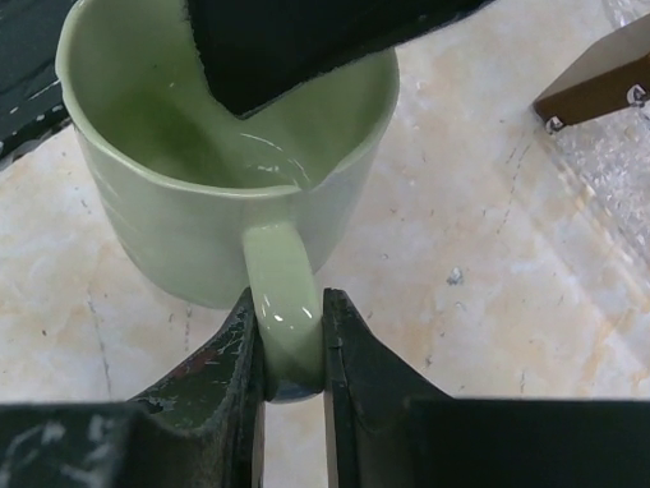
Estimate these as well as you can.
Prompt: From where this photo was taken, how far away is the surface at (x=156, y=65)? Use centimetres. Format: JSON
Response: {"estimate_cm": 17.5}

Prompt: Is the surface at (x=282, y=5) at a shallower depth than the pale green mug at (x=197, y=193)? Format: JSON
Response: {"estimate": true}

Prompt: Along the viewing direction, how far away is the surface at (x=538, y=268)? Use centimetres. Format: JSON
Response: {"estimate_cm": 28.7}

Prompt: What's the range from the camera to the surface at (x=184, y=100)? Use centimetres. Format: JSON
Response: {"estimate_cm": 19.0}

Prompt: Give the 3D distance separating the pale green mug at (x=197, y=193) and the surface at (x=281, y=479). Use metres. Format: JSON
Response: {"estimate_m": 0.178}

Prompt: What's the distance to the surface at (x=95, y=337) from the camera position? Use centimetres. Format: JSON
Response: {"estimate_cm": 23.5}

